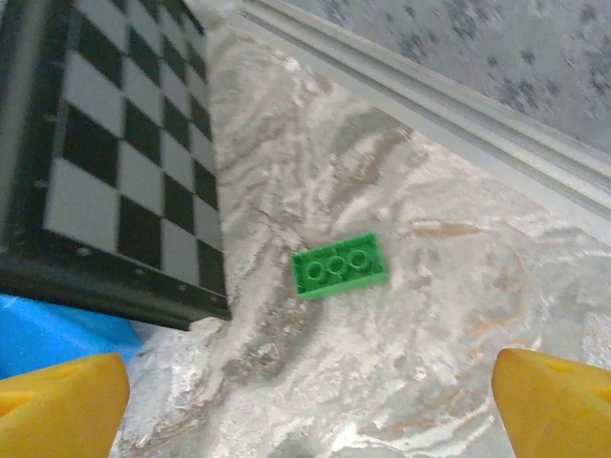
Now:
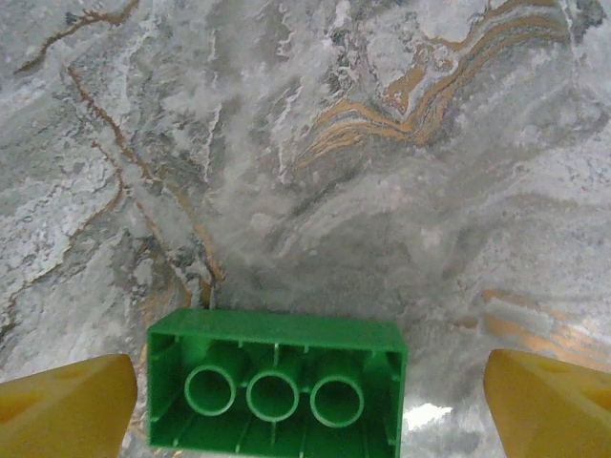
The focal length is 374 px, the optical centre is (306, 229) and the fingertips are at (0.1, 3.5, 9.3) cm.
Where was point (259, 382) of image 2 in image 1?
[332, 264]
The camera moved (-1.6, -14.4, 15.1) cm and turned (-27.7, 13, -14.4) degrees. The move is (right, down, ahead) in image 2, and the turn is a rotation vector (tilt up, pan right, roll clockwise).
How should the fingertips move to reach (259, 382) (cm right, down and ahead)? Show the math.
Same point in image 1: (332, 264)
Lens distortion: small
Without the rotation = (332, 264) rotated by (27.7, -13, 14.4) degrees = (259, 70)
Shift in y = 70 - 382 = -312 px
Pixels from centre = 70 - 229 = -159 px
Depth = (focal length * move down - pixels from centre * move ahead) / shift = (374 * (-14.4) - (-159) * 15.1) / (-312) = (-5385.6 - (-2400.9)) / (-312) = -2984.7 / (-312) = 9.6 cm
Right of the camera = (x - centre x) * depth / focal length = (259 - 306) * 9.6 / 374 = -1.2 cm
Down from the camera = (y - centre y) * depth / focal length = (382 - 229) * 9.6 / 374 = 3.9 cm
Offset = (right, down, depth) - fingertips = (-1.2, 3.9, 9.6) - (0.1, 3.5, 9.3) = (-1.3, 0.4, 0.3) cm
Is that point where the fingertips would close? yes
